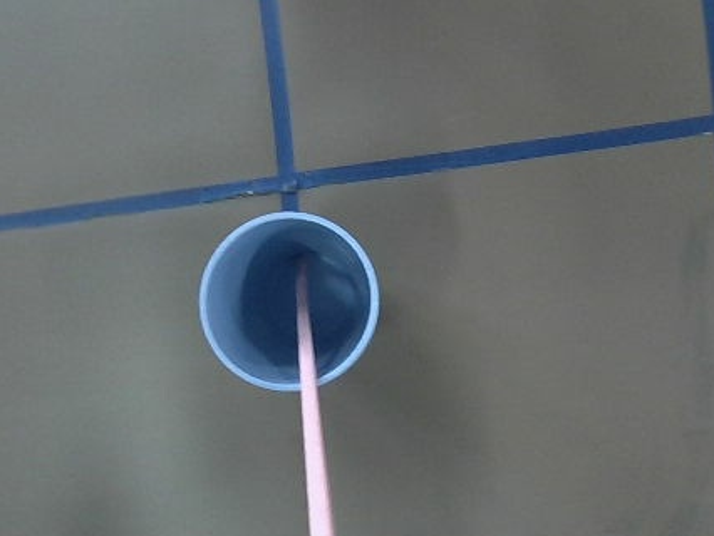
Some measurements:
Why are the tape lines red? They're blue, not red.
I need to know: is the spot at (304, 191) over 100 centimeters from the camera? nope
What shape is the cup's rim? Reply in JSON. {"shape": "round"}
Does the chopstick at (314, 456) lie beyond 10 centimeters of the camera? yep
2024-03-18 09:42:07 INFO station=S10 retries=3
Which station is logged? S10
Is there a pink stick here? Yes, there is.
Estimate how far from the lens the cup at (290, 300) is. [cm] No need to be exact. Answer in a sentence. The estimated depth of the cup at (290, 300) from the camera is 44 centimeters.
